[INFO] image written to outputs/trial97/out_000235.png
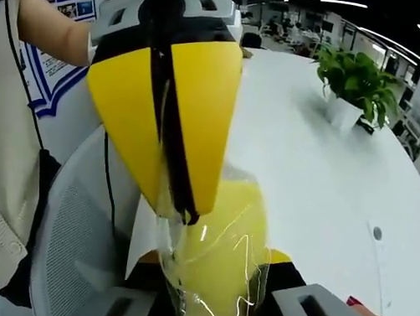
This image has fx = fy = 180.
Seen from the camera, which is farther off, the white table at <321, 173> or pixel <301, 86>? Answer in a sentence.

Pixel <301, 86> is the more distant one.

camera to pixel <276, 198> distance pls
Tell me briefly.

14.4 inches or so.

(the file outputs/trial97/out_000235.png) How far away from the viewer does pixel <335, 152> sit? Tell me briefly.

Around 18.2 inches.

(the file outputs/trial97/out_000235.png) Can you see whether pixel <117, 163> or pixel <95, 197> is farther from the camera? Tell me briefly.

Pixel <117, 163>, by depth.

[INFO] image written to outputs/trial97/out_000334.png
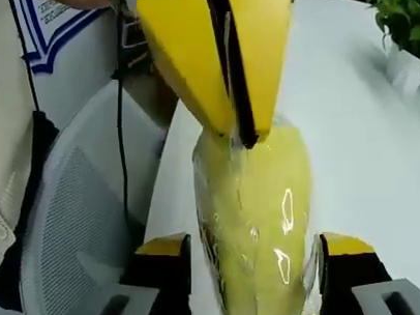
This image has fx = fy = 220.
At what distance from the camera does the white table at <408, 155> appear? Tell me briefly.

12.8 inches.

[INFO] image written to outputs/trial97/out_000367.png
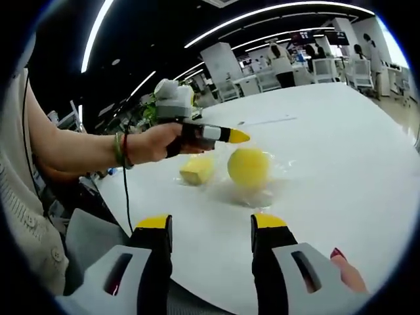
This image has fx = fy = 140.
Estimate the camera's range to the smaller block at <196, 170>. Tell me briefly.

13.9 inches or so.

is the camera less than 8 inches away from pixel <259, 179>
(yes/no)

no

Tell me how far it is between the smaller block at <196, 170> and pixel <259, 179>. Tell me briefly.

Roughly 6.5 inches.

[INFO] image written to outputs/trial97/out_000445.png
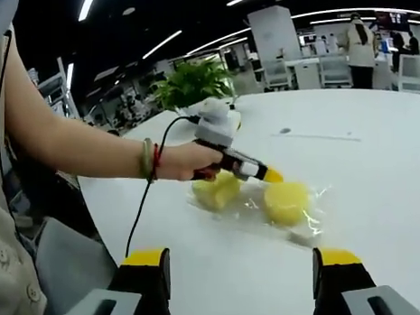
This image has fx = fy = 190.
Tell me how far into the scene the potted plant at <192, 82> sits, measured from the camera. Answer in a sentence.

I'd say 31.2 inches.

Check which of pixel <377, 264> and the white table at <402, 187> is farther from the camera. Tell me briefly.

the white table at <402, 187>

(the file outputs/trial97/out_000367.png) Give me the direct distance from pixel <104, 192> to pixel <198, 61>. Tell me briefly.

roughly 219.7 inches

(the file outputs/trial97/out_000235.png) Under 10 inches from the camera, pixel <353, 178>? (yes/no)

no

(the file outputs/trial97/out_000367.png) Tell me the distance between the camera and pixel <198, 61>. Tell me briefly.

180.1 inches from the camera.

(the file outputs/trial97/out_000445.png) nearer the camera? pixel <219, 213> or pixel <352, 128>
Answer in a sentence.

I'd say pixel <219, 213>.

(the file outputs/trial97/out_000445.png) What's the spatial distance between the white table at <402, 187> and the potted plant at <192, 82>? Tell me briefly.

About 32.2 inches.

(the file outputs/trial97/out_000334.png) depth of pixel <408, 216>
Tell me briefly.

Around 10.3 inches.

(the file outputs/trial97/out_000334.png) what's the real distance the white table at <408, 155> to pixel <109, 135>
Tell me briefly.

~23.4 inches

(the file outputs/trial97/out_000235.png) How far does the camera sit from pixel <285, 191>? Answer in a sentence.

It's about 14.8 inches away.

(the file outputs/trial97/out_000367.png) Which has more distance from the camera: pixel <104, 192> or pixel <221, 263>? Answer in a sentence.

I'd go with pixel <104, 192>.

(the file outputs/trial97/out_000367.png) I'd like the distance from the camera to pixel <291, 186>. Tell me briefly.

Roughly 9.2 inches.

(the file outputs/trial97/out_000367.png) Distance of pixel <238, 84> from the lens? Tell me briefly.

Roughly 117.5 inches.

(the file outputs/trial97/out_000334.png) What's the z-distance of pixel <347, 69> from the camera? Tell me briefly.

Depth: 20.6 inches.

